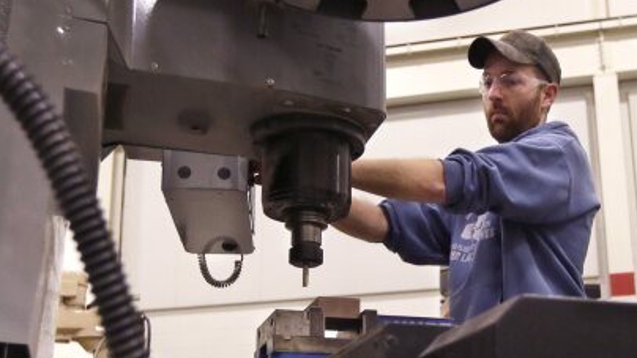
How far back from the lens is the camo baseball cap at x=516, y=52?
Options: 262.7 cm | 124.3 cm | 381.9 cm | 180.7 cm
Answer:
262.7 cm
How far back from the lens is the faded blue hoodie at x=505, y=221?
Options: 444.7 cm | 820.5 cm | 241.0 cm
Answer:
241.0 cm
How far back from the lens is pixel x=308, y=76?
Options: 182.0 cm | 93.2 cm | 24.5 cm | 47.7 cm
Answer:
182.0 cm
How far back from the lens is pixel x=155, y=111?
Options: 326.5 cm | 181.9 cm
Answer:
181.9 cm
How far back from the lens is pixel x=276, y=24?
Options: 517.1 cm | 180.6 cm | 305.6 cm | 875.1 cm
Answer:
180.6 cm
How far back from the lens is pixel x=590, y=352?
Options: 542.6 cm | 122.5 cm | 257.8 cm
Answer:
122.5 cm
